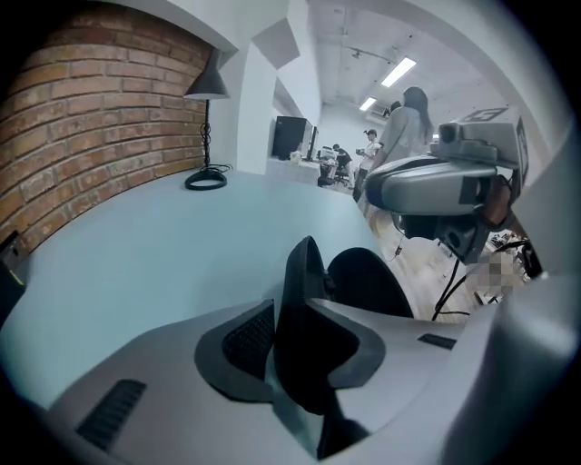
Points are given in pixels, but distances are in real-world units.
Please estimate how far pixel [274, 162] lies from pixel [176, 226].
4.3 feet

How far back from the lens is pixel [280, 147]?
4.8 feet

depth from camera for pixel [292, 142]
4.6 feet

